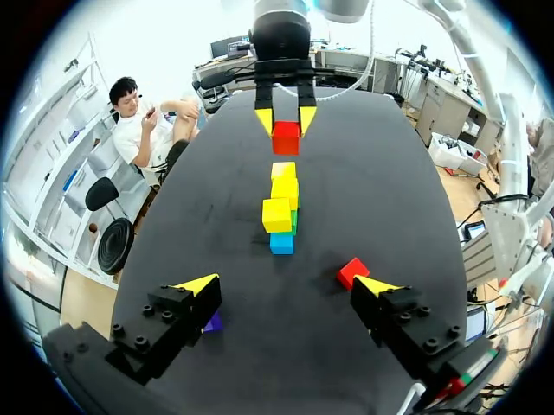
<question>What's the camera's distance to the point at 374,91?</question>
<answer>roughly 212 centimetres</answer>
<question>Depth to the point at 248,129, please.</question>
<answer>roughly 47 centimetres</answer>
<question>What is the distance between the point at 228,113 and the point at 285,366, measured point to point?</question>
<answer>roughly 69 centimetres</answer>
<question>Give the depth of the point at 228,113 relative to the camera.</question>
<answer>roughly 55 centimetres</answer>
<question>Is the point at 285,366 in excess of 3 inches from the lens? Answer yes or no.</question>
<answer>yes</answer>
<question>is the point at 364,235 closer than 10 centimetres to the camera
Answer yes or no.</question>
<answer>no</answer>
